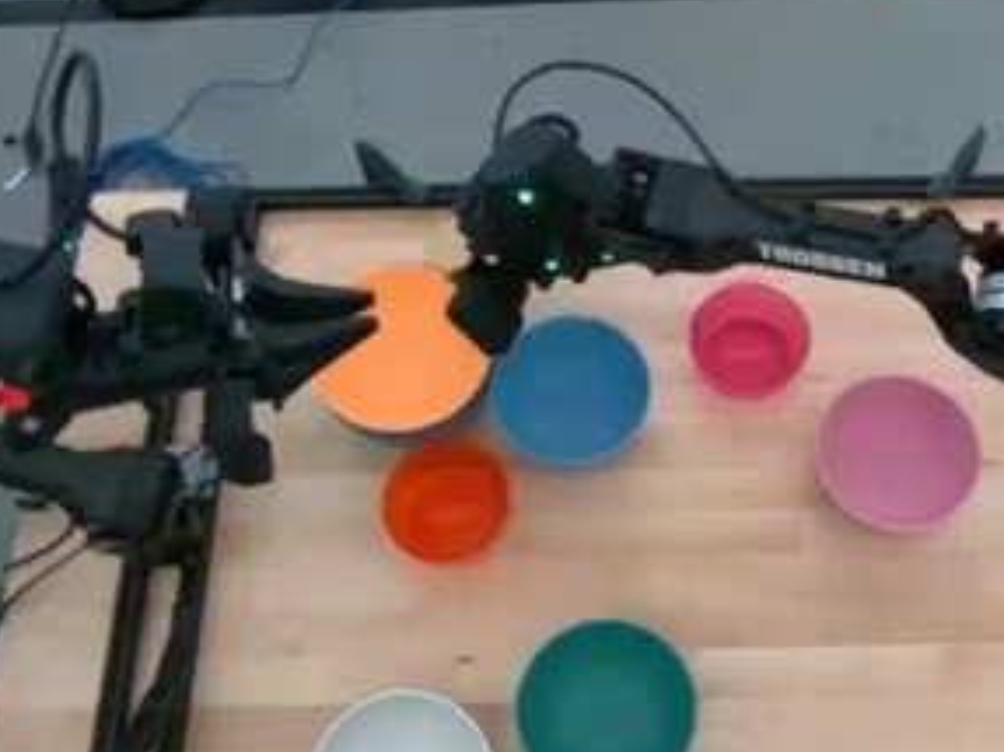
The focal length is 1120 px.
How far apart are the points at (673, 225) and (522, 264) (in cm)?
16.7
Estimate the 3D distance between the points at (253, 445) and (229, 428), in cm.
1.8
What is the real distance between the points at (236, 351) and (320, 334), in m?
0.049
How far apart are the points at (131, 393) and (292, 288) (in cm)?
11.0
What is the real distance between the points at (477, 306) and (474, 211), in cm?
7.3
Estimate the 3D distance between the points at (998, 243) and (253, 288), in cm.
50.4
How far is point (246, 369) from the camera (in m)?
0.639
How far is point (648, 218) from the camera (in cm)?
79.2
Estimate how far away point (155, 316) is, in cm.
61.4
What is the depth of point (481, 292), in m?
0.875
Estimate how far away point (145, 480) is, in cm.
91.4
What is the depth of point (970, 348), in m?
0.785
